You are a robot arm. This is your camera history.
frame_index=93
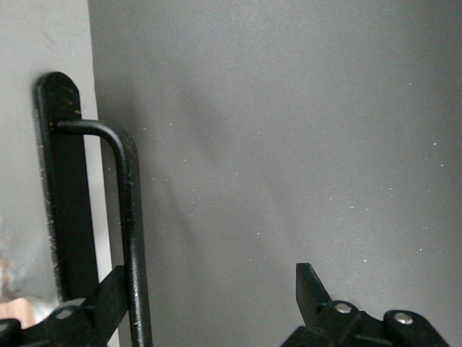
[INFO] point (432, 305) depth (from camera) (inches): 11.8
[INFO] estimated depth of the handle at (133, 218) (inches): 5.1
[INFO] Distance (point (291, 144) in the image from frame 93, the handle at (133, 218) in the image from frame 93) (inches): 7.4
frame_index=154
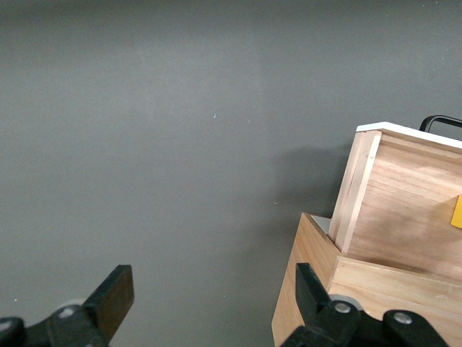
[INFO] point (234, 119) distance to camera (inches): 20.8
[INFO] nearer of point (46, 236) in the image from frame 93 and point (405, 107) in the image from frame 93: point (46, 236) in the image from frame 93
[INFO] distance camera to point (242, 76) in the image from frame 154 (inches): 20.3
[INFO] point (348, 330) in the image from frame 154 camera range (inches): 3.6
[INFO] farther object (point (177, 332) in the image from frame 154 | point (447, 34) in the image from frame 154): point (177, 332) in the image from frame 154
